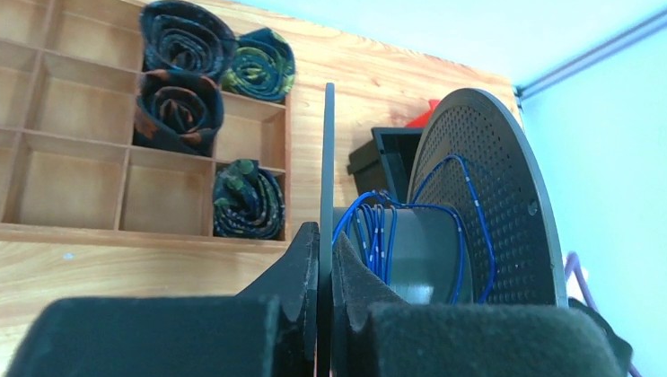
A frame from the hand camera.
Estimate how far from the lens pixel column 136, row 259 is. Around 38.7 cm.
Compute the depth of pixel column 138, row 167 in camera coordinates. Approximately 41.0 cm.
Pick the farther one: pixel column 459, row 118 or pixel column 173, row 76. Probably pixel column 173, row 76.
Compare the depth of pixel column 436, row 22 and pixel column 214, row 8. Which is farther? Pixel column 436, row 22 is further away.
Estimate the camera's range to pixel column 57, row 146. Looks like 35.8 cm.
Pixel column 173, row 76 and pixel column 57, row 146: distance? 12.8 cm
